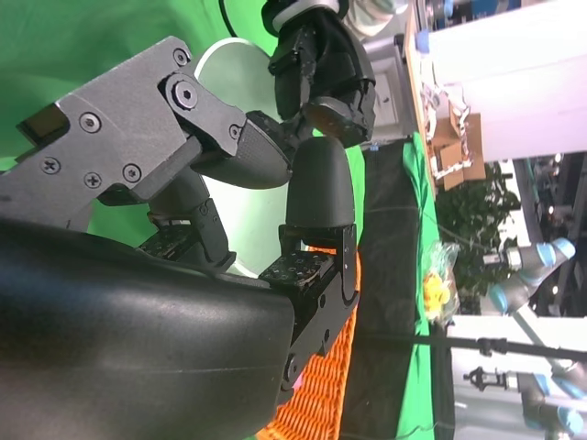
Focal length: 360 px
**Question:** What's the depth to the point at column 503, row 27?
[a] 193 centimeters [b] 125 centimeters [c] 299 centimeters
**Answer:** [a]

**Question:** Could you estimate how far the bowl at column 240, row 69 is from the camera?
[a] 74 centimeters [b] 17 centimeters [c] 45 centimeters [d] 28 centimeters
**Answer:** [d]

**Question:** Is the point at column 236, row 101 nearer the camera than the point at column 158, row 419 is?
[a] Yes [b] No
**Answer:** [b]

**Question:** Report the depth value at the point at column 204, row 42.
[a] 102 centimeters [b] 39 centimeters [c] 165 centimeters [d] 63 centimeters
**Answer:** [b]

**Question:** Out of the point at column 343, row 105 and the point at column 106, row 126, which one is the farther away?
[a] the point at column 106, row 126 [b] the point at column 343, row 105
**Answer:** [b]

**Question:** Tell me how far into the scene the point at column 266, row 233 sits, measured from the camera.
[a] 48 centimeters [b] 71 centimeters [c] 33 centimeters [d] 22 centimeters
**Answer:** [c]

